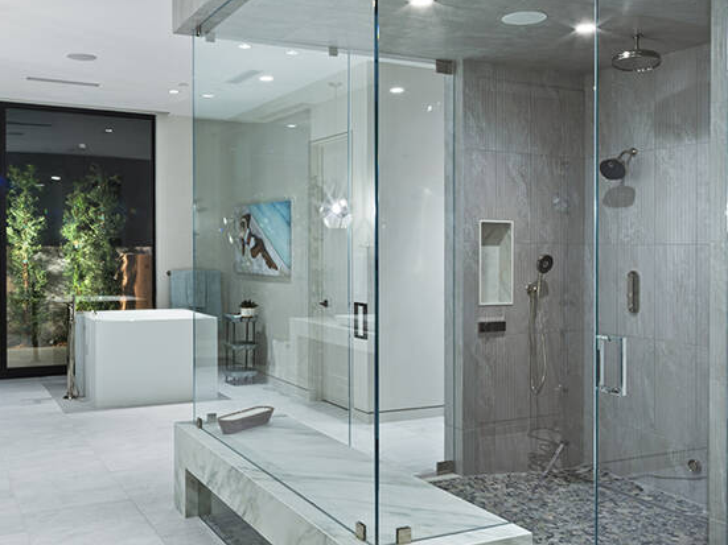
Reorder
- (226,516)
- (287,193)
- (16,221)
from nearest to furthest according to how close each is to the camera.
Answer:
(287,193) < (226,516) < (16,221)

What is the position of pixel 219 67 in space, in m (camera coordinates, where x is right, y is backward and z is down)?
(-0.66, -3.76, -0.94)

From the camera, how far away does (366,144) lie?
8.93 feet

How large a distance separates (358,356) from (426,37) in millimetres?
1143

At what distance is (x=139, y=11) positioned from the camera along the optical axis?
491 centimetres

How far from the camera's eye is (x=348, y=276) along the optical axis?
2.83 metres

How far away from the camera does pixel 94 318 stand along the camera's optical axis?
692 centimetres

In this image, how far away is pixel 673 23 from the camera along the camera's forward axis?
3226 millimetres

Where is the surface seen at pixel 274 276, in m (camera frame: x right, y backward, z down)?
(-0.37, -3.37, 0.01)

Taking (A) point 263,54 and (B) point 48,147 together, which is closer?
(A) point 263,54

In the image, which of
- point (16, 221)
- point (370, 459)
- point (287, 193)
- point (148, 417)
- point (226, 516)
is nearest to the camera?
point (370, 459)

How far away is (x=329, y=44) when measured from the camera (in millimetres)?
2922

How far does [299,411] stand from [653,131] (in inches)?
67.0

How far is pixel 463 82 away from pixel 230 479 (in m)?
1.84

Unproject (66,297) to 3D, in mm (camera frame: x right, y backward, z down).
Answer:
(-2979, -8167, 248)

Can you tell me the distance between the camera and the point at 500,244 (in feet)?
11.0

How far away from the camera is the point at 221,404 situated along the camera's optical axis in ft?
12.7

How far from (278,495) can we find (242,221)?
1.20m

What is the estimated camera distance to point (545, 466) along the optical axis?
334 cm

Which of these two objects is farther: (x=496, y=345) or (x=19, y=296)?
(x=19, y=296)

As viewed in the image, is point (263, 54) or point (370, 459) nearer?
point (370, 459)

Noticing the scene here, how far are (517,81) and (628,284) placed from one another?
2.86 feet

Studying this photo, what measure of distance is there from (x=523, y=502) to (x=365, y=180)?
139cm
